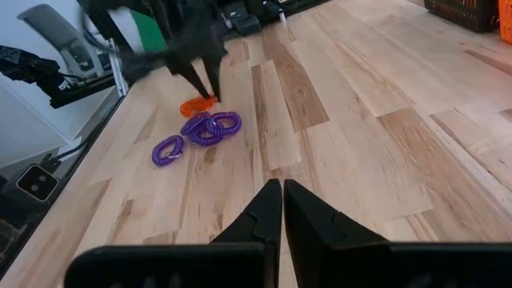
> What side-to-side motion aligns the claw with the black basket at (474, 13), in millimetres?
right 257mm
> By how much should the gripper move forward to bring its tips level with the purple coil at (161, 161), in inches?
about 8.7in
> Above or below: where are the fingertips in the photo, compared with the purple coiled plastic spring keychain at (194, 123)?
below
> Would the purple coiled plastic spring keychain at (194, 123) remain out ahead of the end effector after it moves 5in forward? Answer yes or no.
yes
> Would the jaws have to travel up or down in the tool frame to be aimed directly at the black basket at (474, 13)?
up
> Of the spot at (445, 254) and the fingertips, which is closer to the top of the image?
the fingertips
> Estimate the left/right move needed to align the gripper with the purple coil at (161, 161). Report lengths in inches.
left 5.4in
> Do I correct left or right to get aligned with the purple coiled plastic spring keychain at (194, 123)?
left
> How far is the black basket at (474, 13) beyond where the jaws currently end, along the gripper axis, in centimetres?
about 25.9cm
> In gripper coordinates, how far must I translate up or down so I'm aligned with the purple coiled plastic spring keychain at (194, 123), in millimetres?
down 44mm
